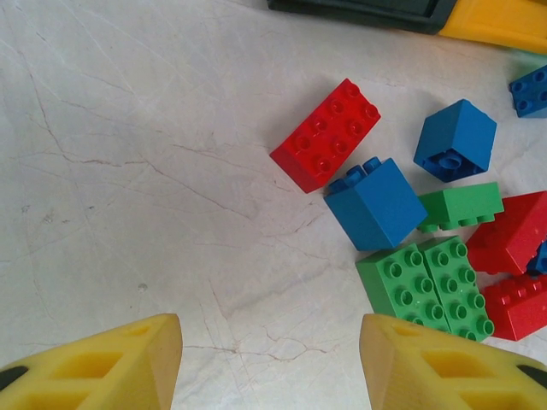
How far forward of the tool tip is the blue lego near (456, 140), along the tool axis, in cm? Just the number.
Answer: 13.1
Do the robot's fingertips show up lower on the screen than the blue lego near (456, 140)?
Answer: Yes
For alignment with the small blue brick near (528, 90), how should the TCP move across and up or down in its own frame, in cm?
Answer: 21.1 right / 3.9 up
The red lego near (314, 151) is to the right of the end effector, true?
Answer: Yes
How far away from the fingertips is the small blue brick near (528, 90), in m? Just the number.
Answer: 0.304
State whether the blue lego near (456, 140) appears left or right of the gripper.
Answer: right
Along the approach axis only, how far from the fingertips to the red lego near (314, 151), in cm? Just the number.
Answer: 10.5
